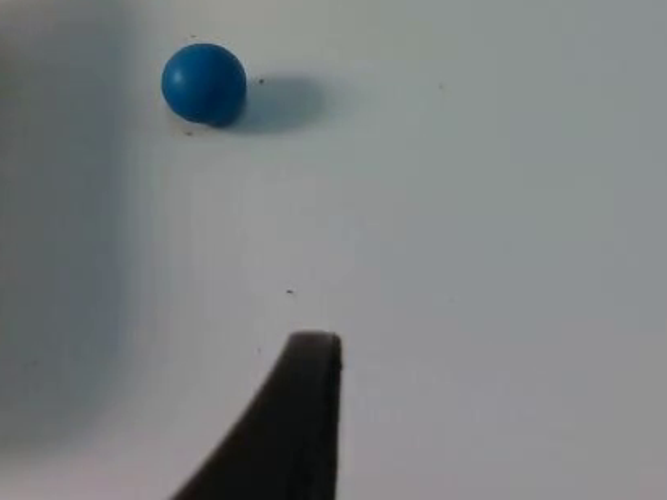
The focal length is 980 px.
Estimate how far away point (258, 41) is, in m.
0.563
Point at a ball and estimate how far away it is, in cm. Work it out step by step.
Location: (204, 83)
Endpoints: (161, 85), (246, 85)
Apparent span = 246 - 161 = 85 px
True span ≈ 4.3 cm
Depth = focal length * true span / apparent span = 980 * 4.3 / 85 = 49.6 cm
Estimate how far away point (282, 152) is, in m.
0.505
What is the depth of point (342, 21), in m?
0.564
